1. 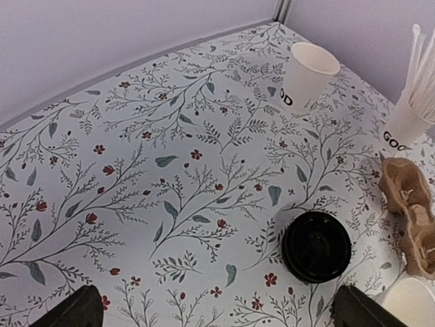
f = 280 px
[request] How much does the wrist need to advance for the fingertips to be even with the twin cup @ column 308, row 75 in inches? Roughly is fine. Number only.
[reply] 14
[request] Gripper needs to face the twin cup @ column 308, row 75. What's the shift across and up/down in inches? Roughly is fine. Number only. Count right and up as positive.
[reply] (6, 1)
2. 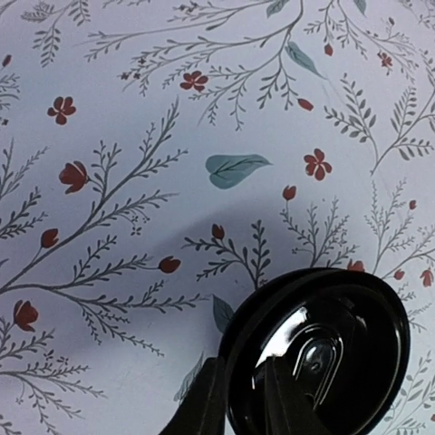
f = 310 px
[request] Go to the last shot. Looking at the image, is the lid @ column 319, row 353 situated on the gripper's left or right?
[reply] right
